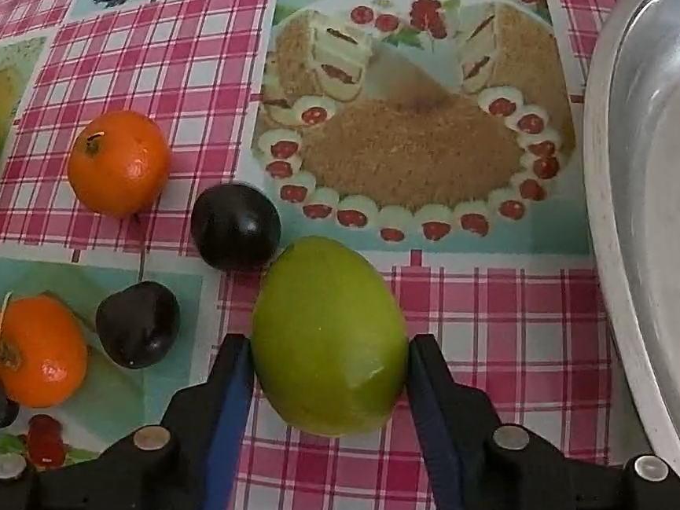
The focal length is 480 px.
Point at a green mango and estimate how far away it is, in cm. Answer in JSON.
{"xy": [329, 333], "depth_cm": 10.4}
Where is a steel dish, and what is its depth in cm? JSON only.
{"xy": [603, 188], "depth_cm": 10.5}
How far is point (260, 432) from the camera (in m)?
0.130
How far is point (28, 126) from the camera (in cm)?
19.4
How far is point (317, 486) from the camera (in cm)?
12.1
